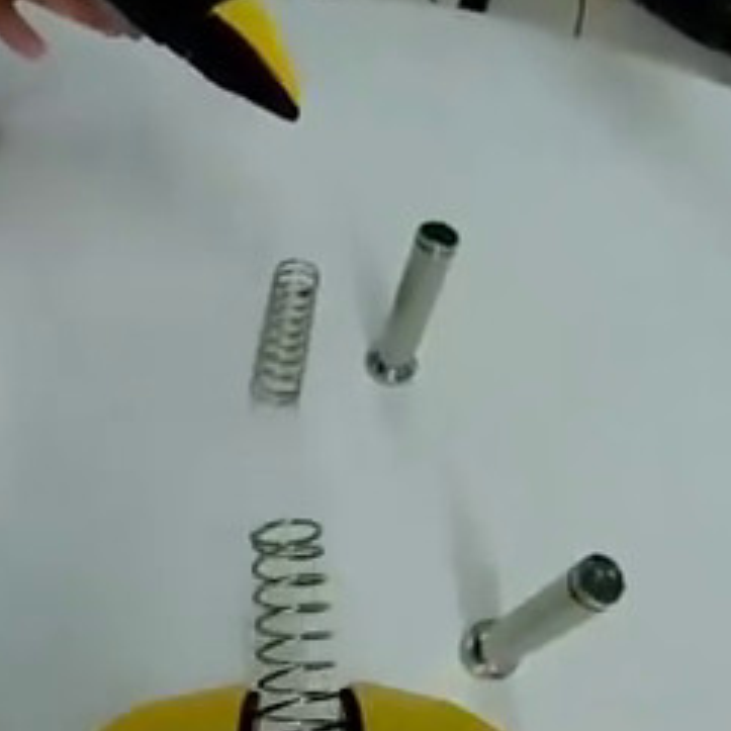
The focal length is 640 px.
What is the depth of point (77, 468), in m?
0.18
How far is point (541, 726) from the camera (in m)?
0.15
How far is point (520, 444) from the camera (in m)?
0.20
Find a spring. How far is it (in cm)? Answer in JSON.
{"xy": [283, 650], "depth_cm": 15.4}
